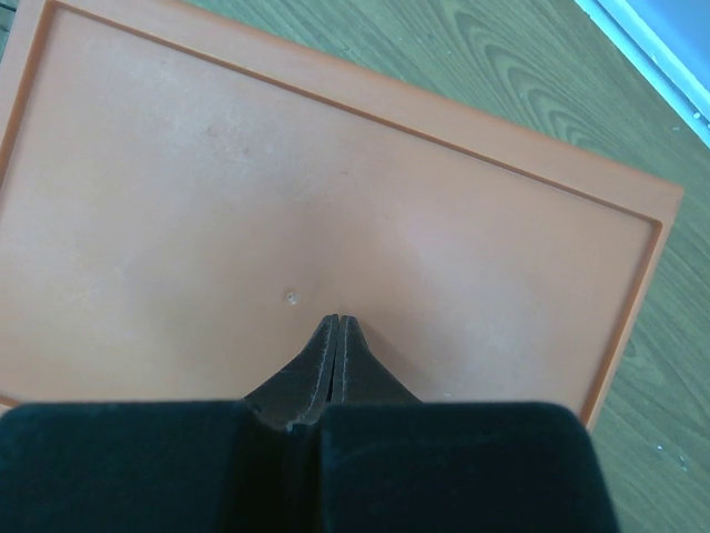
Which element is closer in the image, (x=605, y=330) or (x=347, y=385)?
(x=347, y=385)

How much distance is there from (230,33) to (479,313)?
0.115m

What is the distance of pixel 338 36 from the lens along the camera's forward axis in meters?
0.278

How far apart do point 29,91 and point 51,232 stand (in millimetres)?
43

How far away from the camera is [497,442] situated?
31 millimetres

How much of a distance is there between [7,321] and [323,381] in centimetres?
11.6

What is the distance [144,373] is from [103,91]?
0.289 feet

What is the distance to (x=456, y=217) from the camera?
136 mm

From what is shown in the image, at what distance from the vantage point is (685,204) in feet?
0.958

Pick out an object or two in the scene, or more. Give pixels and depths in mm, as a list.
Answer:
- orange cabinet [333,189]: 135 mm

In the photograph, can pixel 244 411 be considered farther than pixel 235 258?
No

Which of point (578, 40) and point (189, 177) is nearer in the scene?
point (189, 177)

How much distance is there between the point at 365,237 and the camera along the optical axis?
0.136 metres

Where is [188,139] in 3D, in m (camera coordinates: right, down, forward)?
(-0.052, -0.040, 0.132)

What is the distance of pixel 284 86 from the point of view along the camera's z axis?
13.1 cm

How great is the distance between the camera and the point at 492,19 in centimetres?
28.0

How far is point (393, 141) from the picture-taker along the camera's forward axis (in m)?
0.134

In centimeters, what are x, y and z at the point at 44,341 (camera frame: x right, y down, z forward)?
(-10.1, 2.3, 13.8)
